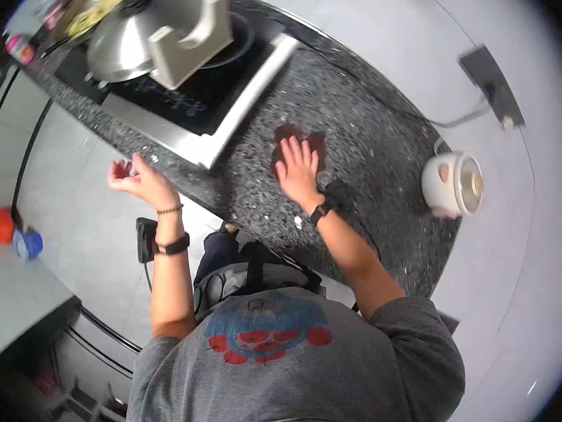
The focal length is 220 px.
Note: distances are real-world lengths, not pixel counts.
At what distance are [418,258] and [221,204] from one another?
678 mm

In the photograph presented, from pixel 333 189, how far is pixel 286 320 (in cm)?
30.3

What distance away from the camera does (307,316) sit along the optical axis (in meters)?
0.235

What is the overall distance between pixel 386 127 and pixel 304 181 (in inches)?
14.37

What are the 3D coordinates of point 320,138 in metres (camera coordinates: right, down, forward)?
(0.105, -0.191, 0.543)

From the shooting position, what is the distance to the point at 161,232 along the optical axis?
28.8cm

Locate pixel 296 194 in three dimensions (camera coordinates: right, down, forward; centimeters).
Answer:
(3.5, -3.6, 47.9)

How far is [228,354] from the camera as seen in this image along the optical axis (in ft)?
0.572

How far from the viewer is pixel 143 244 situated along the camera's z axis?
0.295 m

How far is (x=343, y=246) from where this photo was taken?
41.7cm

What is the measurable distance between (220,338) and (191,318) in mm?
134

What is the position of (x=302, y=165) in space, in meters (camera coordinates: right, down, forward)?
(0.050, -0.106, 0.503)

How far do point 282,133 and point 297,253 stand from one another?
0.308 m

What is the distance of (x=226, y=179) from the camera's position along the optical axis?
498mm

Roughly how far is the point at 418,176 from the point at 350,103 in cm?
34.7

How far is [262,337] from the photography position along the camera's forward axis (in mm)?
199

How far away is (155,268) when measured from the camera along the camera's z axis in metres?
0.293

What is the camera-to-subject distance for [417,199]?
0.641 m
